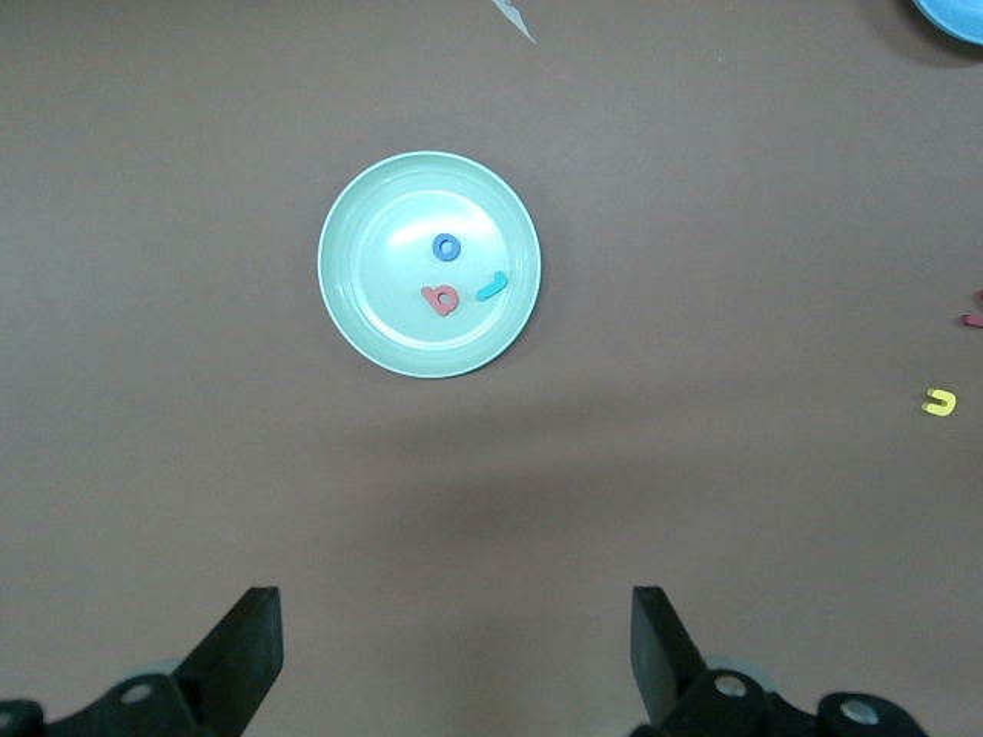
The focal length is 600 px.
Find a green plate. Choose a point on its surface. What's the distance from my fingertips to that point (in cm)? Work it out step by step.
Where the fingertips would meet: at (458, 600), depth ≈ 16.4 cm
Green plate: at (424, 221), depth ≈ 53.6 cm
Ahead = object depth - fingertip depth = 53.6 - 16.4 = 37.2 cm
Right of the fingertips ≈ -5.4 cm
Down from the fingertips ≈ -20.0 cm
Distance = √(ahead² + right² + down²) = √(37.2² + (-5.4)² + (-20.0)²) = 42.6 cm
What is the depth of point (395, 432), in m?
0.57
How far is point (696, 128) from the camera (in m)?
0.52
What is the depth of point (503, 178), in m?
0.53
